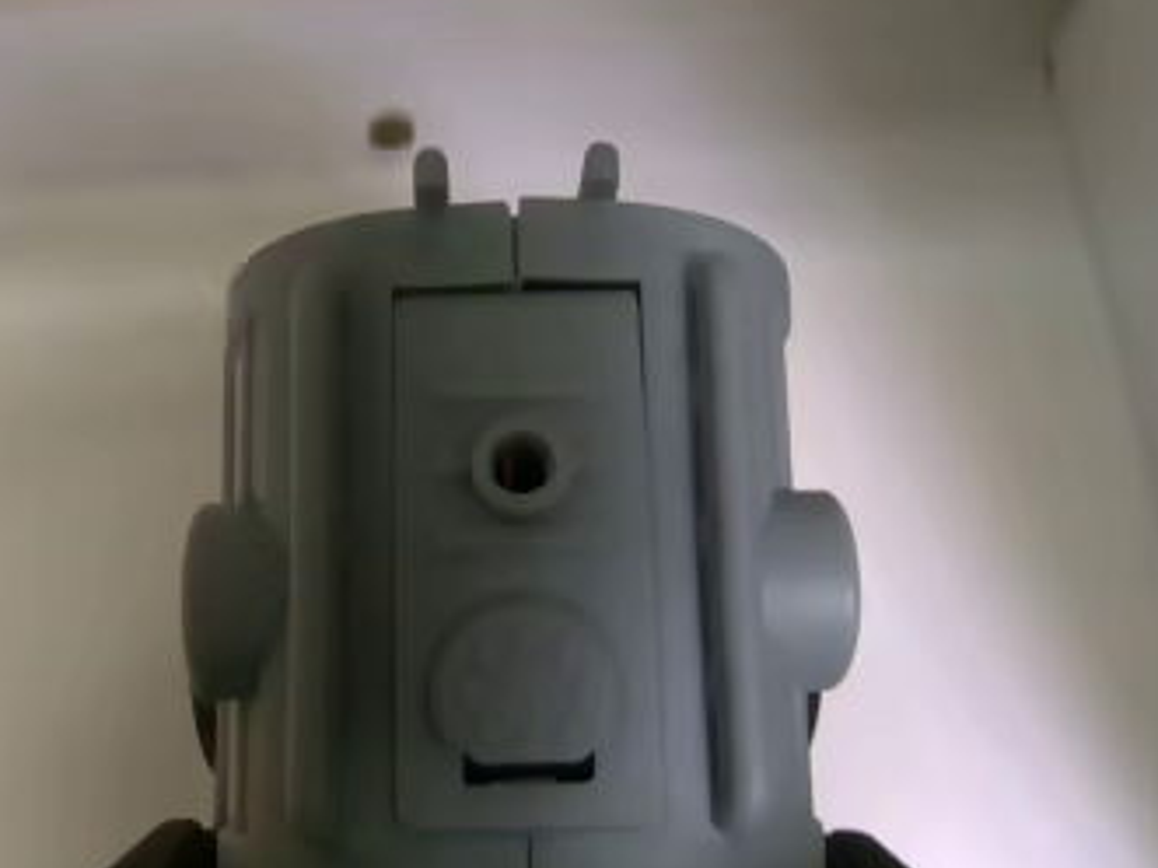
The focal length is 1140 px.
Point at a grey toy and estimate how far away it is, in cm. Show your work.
Position in the image: (523, 579)
Endpoints: (190, 665), (848, 665)
Size in pixels = 848 - 190 = 658 px
Actual size ≈ 5.2 cm
Depth = focal length * actual size / size in pixels = 1140 * 5.2 / 658 = 9.0 cm
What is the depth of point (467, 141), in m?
0.182
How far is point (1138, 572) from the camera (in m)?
0.153
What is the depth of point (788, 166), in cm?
17.7
